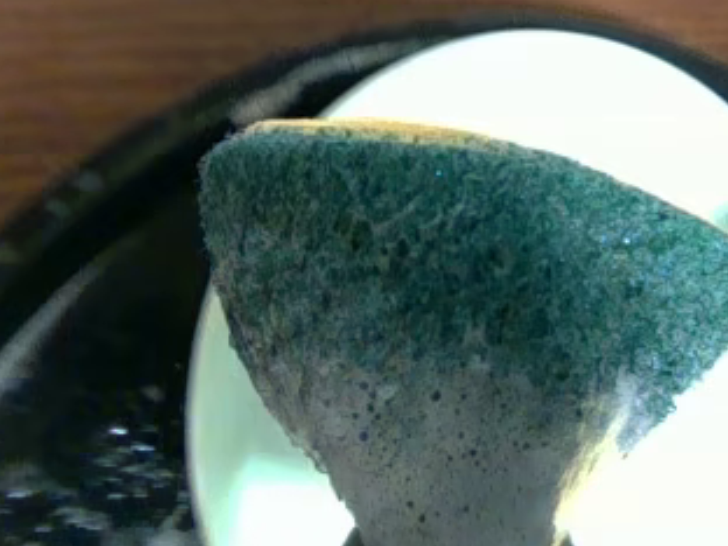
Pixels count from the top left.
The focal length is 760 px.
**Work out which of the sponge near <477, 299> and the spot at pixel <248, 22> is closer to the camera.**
sponge near <477, 299>

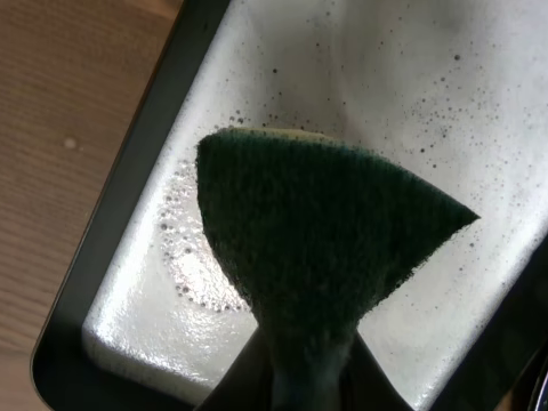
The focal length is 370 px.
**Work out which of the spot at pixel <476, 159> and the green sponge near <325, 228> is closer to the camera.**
green sponge near <325, 228>

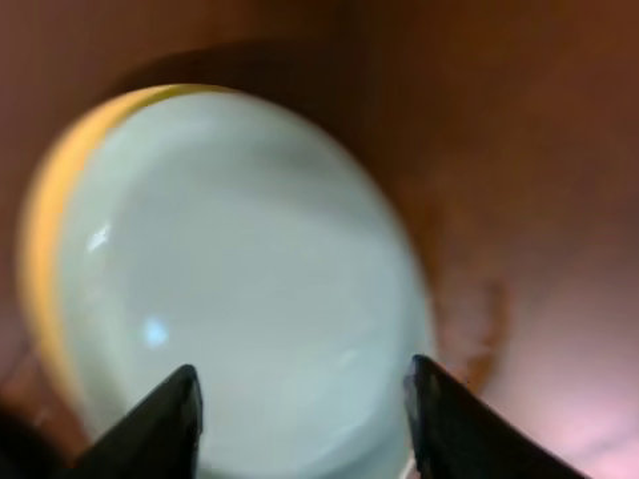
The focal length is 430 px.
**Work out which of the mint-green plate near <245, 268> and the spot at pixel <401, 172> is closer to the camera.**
spot at pixel <401, 172>

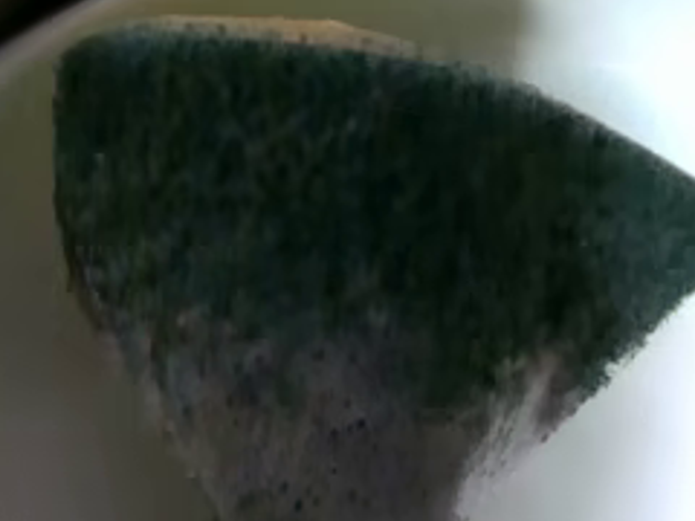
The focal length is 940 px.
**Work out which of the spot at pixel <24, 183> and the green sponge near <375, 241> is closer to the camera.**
green sponge near <375, 241>

